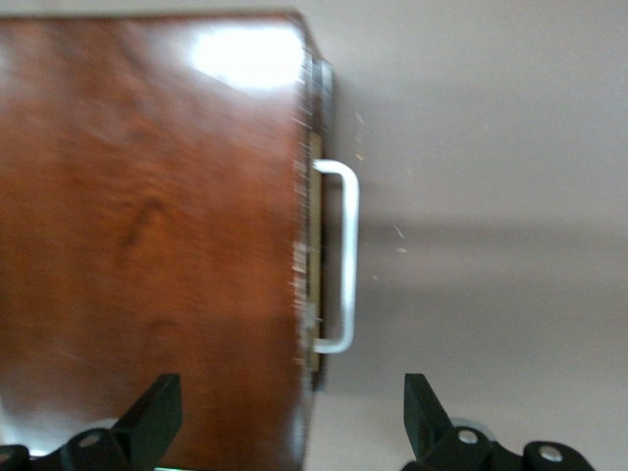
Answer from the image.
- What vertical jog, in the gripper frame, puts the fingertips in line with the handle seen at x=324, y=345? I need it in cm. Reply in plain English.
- The up/down move of the end effector in its own frame that lines it up with the handle seen at x=324, y=345 is 5.3 cm down.
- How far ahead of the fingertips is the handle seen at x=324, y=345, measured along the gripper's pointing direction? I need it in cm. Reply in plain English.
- 18.5 cm more.
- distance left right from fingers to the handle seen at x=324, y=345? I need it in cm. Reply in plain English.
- Roughly 1.7 cm right for the handle seen at x=324, y=345.
